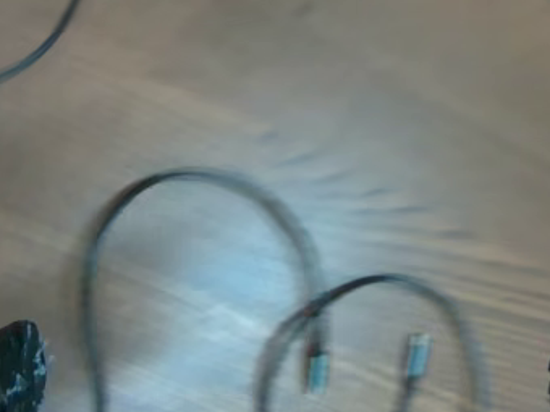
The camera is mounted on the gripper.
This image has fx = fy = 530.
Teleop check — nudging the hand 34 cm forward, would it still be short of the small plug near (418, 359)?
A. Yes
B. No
B.
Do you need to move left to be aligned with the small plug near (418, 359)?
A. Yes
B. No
B.
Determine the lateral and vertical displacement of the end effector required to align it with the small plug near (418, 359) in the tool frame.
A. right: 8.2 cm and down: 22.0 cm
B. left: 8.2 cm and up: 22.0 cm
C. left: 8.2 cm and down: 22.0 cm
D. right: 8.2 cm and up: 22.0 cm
A.
